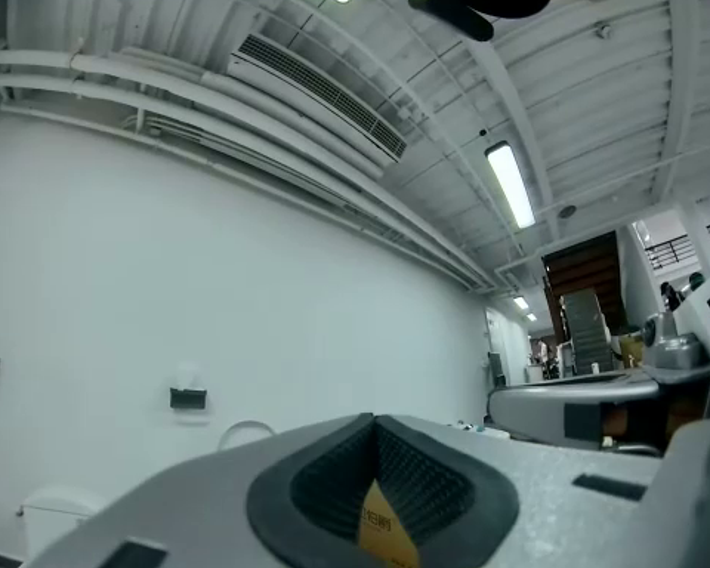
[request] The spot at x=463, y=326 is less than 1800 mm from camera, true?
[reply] No
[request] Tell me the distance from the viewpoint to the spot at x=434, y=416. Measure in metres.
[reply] Around 1.987 m.
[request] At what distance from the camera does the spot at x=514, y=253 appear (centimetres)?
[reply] About 312.2 cm.
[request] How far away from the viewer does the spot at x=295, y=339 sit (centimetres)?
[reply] I'd estimate 142.6 cm.
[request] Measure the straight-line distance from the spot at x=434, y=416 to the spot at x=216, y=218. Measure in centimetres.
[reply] Approximately 259.4 cm.
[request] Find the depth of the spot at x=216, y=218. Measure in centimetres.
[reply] The depth is 138.8 cm.
